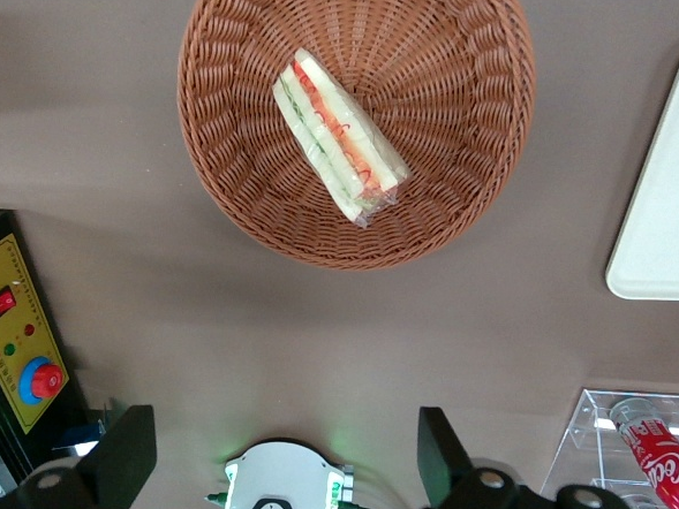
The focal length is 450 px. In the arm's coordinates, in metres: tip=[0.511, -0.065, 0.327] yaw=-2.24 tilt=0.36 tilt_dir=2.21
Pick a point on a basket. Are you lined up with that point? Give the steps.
Basket: at (434, 61)
Where the gripper would land: (340, 161)
Error right in the picture ≈ 0.079 m
Error up in the picture ≈ 0.093 m
Picture right, in the arm's axes = (cos(yaw), sin(yaw)) = (cos(-2.24), sin(-2.24)) = (-0.620, -0.784)
Picture up, in the arm's axes = (-sin(yaw), cos(yaw)) = (0.784, -0.620)
Move = error right × picture right + error up × picture up = 0.079 × (-0.620, -0.784) + 0.093 × (0.784, -0.620) = (0.024, -0.120) m
Goal = tip + move = (0.511, -0.065) + (0.024, -0.120) = (0.535, -0.185) m
Distance to move = √(0.024² + (-0.120)²) = 0.122 m
Lined up (within 0.02 m)? 0.122 ≥ 0.02, so no
